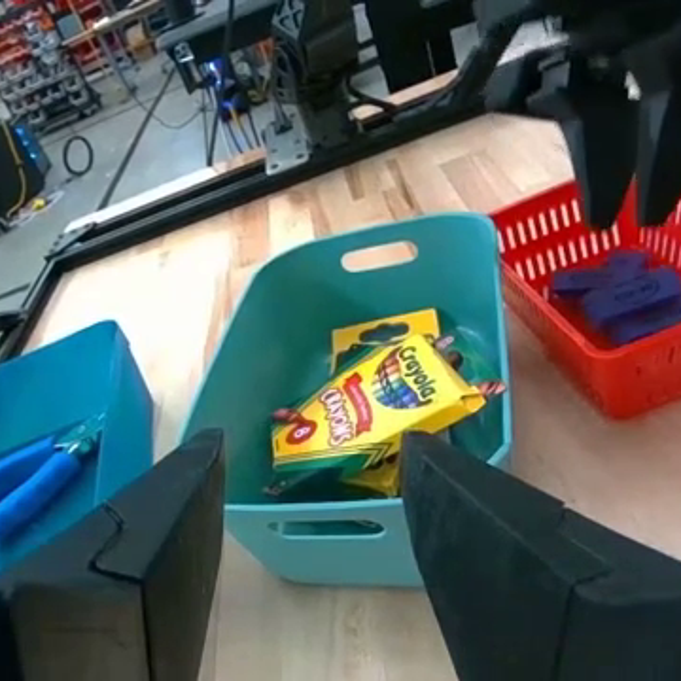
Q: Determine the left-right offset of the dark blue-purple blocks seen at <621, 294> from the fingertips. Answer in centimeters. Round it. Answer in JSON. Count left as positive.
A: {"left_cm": -19}
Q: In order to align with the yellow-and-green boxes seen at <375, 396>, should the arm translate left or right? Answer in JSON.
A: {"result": "right"}
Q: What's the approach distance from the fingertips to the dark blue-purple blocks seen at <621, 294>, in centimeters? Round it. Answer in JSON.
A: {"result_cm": 22}
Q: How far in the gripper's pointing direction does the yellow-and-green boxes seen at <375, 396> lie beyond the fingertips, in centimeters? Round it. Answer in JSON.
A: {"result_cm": 18}
